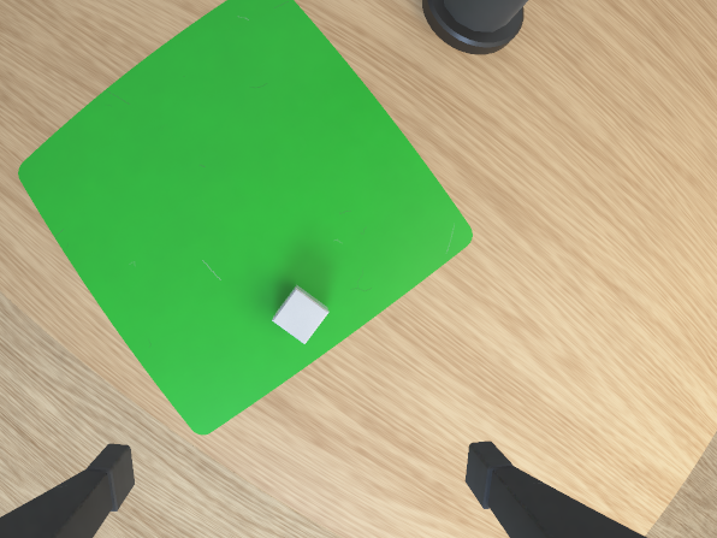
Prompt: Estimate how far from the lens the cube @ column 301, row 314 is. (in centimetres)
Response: Maybe 36.1 centimetres.

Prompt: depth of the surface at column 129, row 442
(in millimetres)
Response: Close to 1071 millimetres.

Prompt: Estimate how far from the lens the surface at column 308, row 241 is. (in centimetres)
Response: 39.0 centimetres.

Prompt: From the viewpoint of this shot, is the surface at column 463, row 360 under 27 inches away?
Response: yes

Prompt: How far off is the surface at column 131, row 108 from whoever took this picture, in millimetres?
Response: Somewhere near 369 millimetres.

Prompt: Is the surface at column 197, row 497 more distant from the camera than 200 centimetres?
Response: no

